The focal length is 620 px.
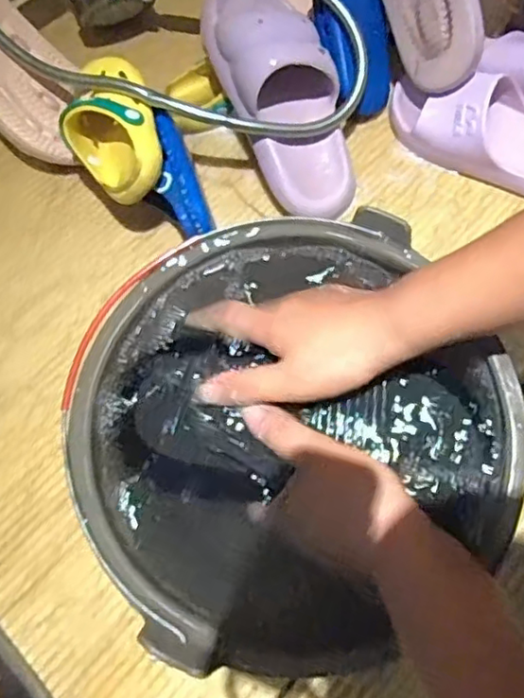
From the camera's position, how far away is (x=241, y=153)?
26.80 inches

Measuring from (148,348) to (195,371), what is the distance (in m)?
0.041

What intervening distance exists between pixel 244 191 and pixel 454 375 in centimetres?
35.6

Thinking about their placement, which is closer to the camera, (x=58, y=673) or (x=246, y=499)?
(x=246, y=499)

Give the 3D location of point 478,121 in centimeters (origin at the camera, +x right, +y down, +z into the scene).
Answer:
(21.7, -22.9, 58.7)

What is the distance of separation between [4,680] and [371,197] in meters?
0.524

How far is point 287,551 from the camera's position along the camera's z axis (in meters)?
0.383

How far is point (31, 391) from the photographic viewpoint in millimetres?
610

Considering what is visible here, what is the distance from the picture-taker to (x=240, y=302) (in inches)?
17.39

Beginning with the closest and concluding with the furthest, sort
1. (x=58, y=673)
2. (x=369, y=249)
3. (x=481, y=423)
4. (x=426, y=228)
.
(x=481, y=423)
(x=369, y=249)
(x=58, y=673)
(x=426, y=228)

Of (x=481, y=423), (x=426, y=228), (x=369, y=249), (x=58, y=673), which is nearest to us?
(x=481, y=423)

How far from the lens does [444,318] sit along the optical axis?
0.338m

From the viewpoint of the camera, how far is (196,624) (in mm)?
362

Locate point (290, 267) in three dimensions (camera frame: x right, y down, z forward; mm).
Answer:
(22, -61, 452)

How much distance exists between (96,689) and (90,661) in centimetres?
1.9

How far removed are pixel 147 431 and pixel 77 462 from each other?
45mm

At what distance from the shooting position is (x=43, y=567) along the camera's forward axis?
1.815 ft

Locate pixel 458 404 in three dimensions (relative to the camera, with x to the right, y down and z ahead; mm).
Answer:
(127, 34, 400)

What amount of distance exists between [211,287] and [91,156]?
0.256 meters

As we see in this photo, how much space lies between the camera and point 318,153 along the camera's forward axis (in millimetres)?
625

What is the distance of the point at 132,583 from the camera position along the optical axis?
371 millimetres

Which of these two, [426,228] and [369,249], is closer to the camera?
[369,249]
